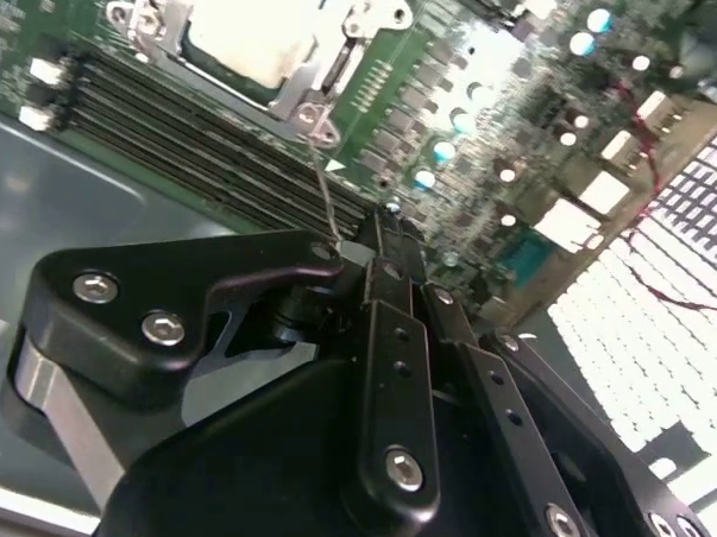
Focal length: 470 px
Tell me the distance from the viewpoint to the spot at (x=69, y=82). 18.4 cm
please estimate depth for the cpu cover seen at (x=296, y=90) 18.9 cm
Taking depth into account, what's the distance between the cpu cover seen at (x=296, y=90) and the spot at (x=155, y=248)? 12.6 cm
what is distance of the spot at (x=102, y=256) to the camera 7.6 cm
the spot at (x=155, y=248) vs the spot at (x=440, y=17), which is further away the spot at (x=440, y=17)
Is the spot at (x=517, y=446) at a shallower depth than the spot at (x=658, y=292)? yes
